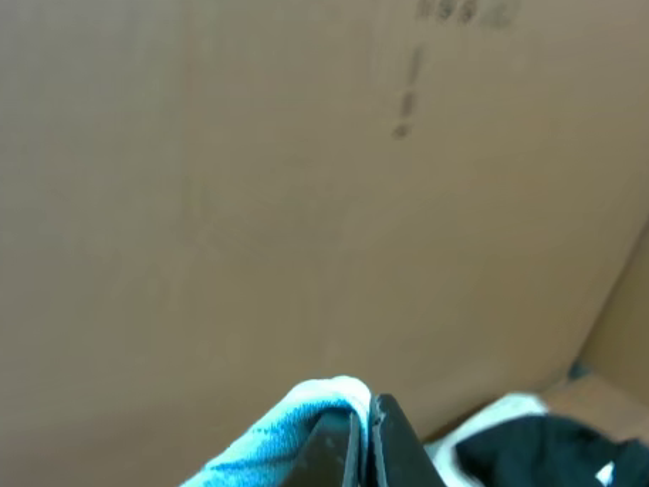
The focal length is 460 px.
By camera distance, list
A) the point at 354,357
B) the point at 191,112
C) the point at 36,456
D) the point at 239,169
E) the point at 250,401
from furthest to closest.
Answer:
the point at 354,357 → the point at 250,401 → the point at 36,456 → the point at 239,169 → the point at 191,112

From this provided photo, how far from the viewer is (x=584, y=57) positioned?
1.571ft

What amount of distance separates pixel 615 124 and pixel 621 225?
0.755 feet

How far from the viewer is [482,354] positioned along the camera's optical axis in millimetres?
694

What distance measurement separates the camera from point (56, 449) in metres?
0.402

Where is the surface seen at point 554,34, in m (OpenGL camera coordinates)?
(0.229, 0.209, -0.440)

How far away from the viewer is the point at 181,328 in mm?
397

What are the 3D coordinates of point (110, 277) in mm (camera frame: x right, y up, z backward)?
(-153, -25, -345)

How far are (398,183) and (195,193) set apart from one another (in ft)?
0.615

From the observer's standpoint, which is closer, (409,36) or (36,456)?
(409,36)

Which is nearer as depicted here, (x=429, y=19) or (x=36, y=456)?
(x=429, y=19)

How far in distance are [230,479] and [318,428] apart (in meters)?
0.026

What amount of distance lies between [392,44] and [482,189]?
210mm

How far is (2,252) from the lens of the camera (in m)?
0.305

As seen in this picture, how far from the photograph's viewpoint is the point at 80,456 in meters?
0.417

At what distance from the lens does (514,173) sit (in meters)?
0.516

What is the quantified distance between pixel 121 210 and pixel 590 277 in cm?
74.7

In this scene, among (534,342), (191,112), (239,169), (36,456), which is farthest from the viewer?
(534,342)

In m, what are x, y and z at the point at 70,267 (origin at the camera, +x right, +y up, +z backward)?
(-0.171, -0.016, -0.329)

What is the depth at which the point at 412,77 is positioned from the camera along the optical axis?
38.3 centimetres

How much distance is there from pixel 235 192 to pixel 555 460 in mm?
548

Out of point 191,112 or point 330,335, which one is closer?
point 191,112

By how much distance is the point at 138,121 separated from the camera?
30.2cm
